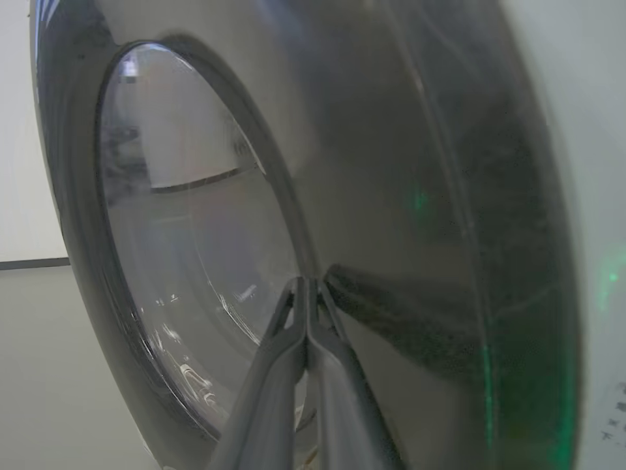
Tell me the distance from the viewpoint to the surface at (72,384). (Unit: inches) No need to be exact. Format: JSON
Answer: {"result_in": 27}
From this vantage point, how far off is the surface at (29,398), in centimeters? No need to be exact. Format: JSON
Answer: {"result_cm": 63}
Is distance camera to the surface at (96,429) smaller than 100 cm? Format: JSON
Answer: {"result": true}
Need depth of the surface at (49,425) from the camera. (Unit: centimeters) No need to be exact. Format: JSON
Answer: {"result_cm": 60}
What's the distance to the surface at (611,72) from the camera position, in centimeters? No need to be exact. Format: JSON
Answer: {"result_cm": 8}
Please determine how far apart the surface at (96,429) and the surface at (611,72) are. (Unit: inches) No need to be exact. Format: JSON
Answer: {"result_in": 34}
